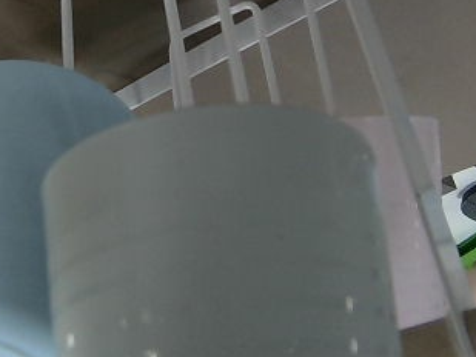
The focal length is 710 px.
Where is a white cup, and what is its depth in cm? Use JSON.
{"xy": [222, 290], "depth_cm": 9.5}
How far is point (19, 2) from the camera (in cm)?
29.4
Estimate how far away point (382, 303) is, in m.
0.108
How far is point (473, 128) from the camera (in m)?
0.458
